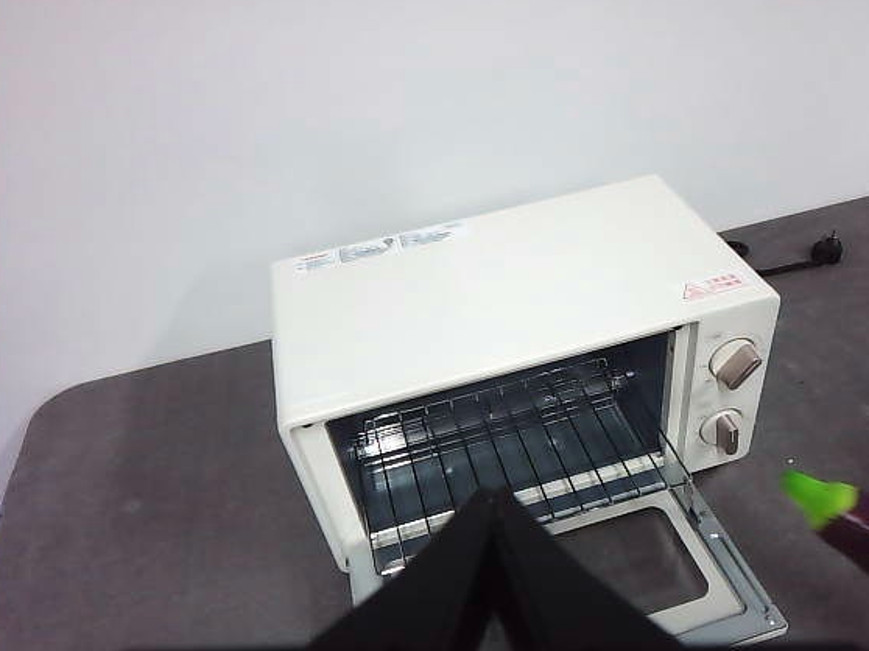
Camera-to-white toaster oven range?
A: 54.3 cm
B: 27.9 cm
A
